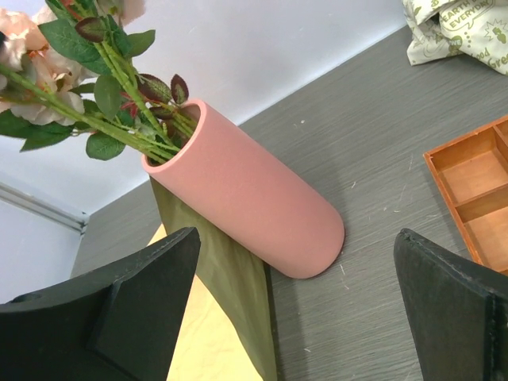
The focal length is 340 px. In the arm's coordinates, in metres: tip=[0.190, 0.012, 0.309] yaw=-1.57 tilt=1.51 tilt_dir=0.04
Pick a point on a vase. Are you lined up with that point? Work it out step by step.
Vase: at (224, 175)
Going straight down, the gripper lands at: (446, 353)
Error right in the picture ≈ -0.125 m
Error up in the picture ≈ 0.135 m
Picture right, in the arm's axes = (cos(yaw), sin(yaw)) = (cos(-1.57), sin(-1.57)) = (0.001, -1.000)
Picture up, in the arm's axes = (-sin(yaw), cos(yaw)) = (1.000, 0.001)
Move = error right * picture right + error up * picture up = -0.125 * (0.001, -1.000) + 0.135 * (1.000, 0.001) = (0.135, 0.125) m
New position = tip + move = (0.190, 0.012) + (0.135, 0.125) = (0.325, 0.137) m
Length of the move = sqrt(0.135^2 + 0.125^2) = 0.184 m
Lined up (within 0.02 m)? 0.184 >= 0.02, so no
